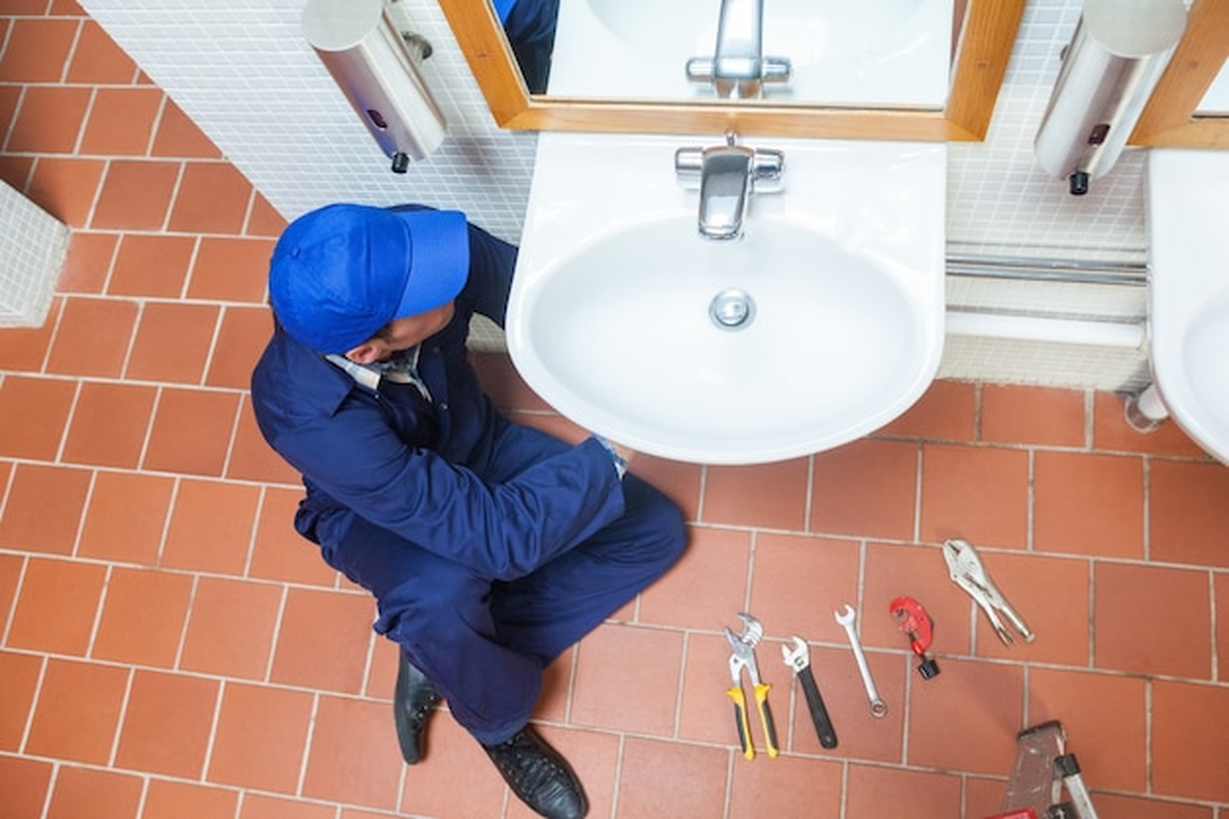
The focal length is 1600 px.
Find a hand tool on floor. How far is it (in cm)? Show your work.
Pixel: (758, 686)
Endpoints: (741, 613), (754, 757)
Apparent size = sqrt((754 - 741)**2 + (757 - 613)**2) = 145 px
True size ~ 24.5 cm
Depth = focal length * true size / apparent size = 1600 * 24.5 / 145 = 270.3 cm
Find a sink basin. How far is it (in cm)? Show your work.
Pixel: (731, 303)
Endpoints: (511, 303), (943, 295)
Apparent size = sqrt((943 - 511)**2 + (303 - 295)**2) = 432 px
True size ~ 59.0 cm
Depth = focal length * true size / apparent size = 1600 * 59.0 / 432 = 218.5 cm
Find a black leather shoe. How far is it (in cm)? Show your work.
Pixel: (411, 708)
Endpoints: (403, 653), (413, 763)
Apparent size = sqrt((413 - 403)**2 + (763 - 653)**2) = 110 px
True size ~ 19.0 cm
Depth = focal length * true size / apparent size = 1600 * 19.0 / 110 = 276.4 cm
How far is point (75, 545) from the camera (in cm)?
300.4
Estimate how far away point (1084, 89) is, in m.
1.90
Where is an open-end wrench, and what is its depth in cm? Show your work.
Pixel: (860, 658)
Endpoints: (845, 605), (880, 715)
Apparent size = sqrt((880 - 845)**2 + (715 - 605)**2) = 115 px
True size ~ 19.7 cm
Depth = focal length * true size / apparent size = 1600 * 19.7 / 115 = 274.1 cm
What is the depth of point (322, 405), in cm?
227.2
